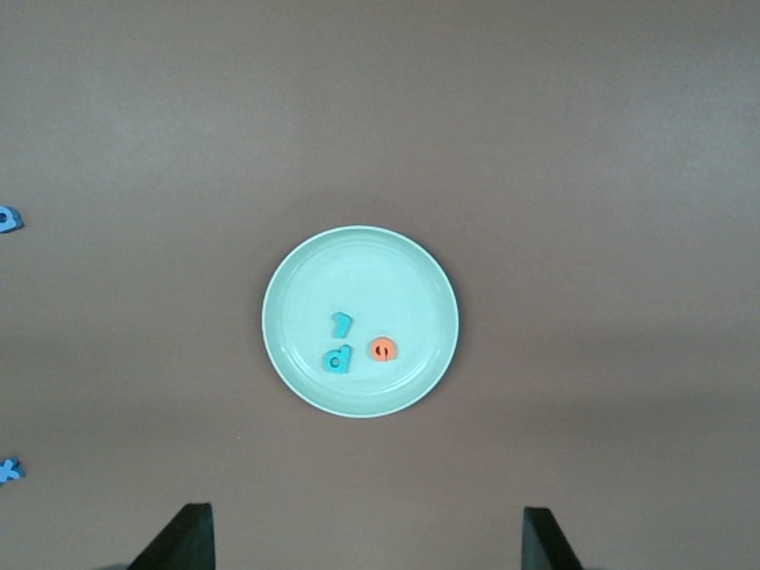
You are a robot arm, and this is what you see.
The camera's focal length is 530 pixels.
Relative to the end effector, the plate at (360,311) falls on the left.
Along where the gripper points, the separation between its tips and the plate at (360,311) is 39.1 centimetres.
